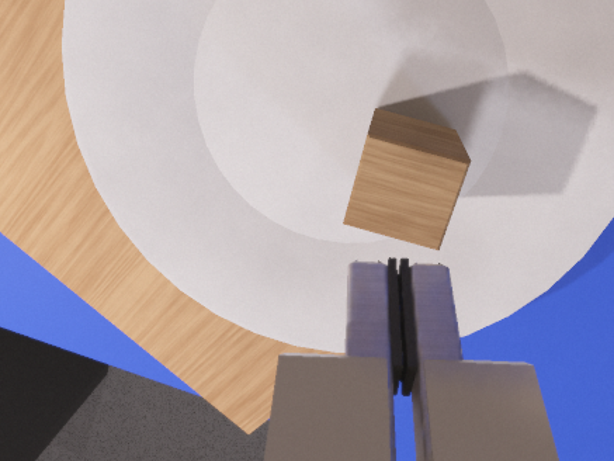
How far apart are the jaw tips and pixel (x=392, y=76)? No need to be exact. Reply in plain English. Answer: The separation between the fingertips and pixel (x=392, y=76) measures 11cm.
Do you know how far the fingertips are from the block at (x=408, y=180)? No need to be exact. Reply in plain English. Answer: The separation between the fingertips and the block at (x=408, y=180) measures 6cm.
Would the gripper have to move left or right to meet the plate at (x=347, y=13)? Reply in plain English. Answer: Aligning the TCP with the plate at (x=347, y=13) requires a shift to the left.
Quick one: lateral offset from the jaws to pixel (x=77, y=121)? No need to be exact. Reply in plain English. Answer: The off-center distance of pixel (x=77, y=121) from the gripper centerline is 12cm left.
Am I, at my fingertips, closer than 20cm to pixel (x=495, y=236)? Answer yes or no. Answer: yes
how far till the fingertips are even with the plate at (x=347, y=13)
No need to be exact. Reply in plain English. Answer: Looking down the gripper's axis, the fingertips are behind the plate at (x=347, y=13) by 12cm.
